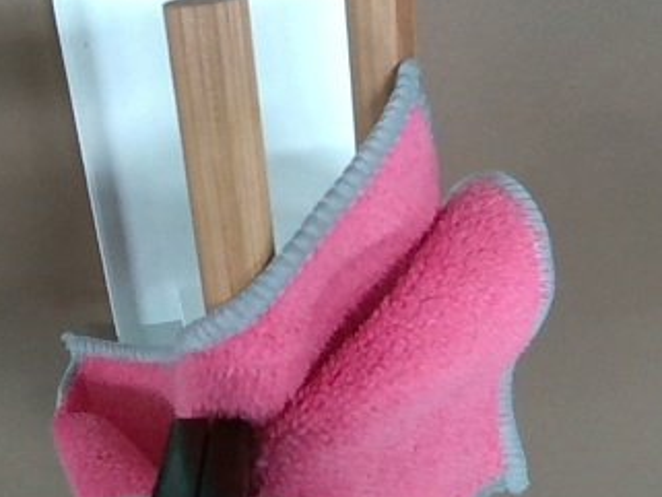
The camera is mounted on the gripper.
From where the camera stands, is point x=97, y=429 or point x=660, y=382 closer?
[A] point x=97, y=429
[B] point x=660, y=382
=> [A] point x=97, y=429
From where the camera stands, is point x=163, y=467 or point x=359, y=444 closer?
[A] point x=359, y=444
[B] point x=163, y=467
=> [B] point x=163, y=467
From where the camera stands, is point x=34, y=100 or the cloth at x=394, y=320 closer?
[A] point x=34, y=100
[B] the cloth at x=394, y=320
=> [B] the cloth at x=394, y=320
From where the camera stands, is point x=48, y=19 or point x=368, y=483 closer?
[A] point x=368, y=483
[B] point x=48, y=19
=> [A] point x=368, y=483
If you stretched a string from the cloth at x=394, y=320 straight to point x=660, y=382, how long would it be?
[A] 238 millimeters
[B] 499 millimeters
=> [A] 238 millimeters
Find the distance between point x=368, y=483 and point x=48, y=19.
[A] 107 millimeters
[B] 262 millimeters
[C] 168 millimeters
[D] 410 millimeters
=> [C] 168 millimeters
